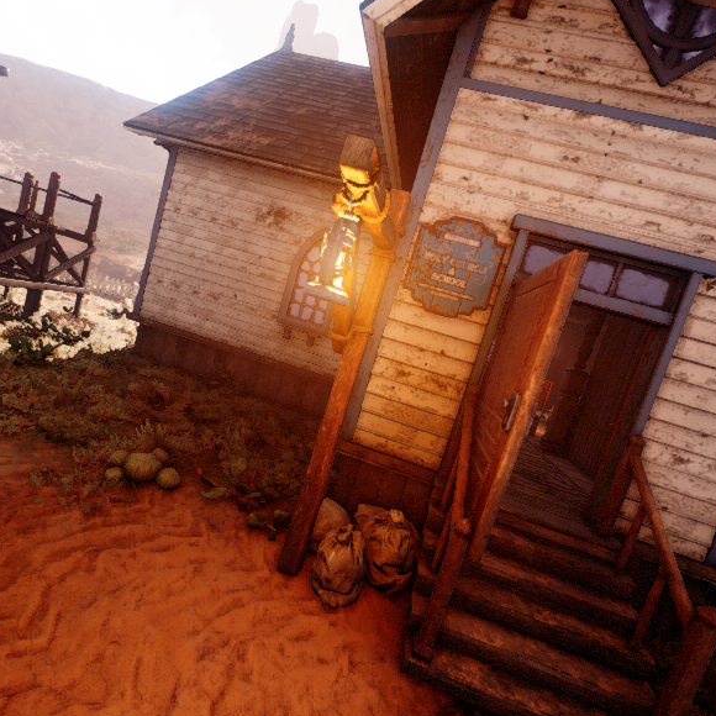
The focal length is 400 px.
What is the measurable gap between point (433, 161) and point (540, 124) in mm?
1096

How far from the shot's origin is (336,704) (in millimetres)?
2432

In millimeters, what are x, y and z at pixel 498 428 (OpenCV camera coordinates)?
(1066, 543, 3013)

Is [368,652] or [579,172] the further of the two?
[579,172]

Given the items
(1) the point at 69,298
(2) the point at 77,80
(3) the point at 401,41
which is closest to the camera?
(3) the point at 401,41

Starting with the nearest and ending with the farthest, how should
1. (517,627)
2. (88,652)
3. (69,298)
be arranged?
(88,652) < (517,627) < (69,298)

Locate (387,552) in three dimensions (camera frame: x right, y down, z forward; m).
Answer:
(0.26, 1.73, 3.48)

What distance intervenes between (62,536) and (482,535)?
325 cm

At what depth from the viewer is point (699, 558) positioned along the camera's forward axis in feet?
13.1

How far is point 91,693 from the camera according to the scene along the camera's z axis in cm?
208

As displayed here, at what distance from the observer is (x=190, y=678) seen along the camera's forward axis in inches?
90.8

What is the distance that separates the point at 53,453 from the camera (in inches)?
167

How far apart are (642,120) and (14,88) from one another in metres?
77.7

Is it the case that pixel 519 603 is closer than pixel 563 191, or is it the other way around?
pixel 519 603

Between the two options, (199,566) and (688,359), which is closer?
(199,566)

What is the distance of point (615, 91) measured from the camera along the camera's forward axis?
4.01 meters

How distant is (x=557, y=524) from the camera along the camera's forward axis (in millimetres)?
3837

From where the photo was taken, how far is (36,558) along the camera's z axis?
9.21 feet

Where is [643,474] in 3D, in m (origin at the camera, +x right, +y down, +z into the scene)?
(2.64, 1.08, 3.67)

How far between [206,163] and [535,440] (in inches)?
375

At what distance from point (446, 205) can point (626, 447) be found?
10.0ft

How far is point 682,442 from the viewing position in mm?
3980

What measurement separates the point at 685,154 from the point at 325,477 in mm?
4577
